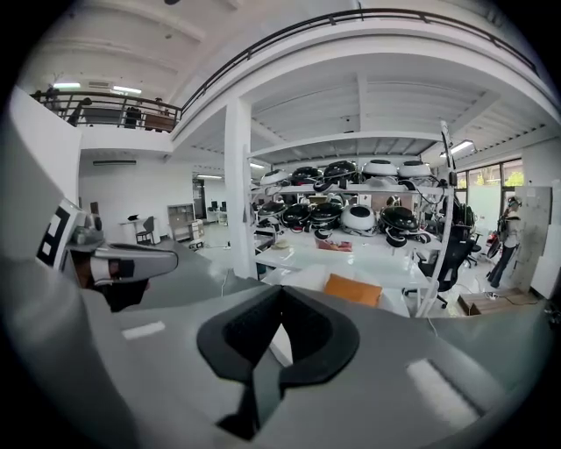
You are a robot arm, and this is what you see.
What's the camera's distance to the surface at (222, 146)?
Roughly 310.6 centimeters.
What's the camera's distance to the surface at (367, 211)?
Roughly 103.0 centimeters.
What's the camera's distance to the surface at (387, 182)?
Roughly 77.7 centimeters.
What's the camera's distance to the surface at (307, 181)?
Roughly 113.4 centimeters.
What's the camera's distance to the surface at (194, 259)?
Roughly 222.9 centimeters.
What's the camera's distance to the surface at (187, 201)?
Roughly 422.0 centimeters.
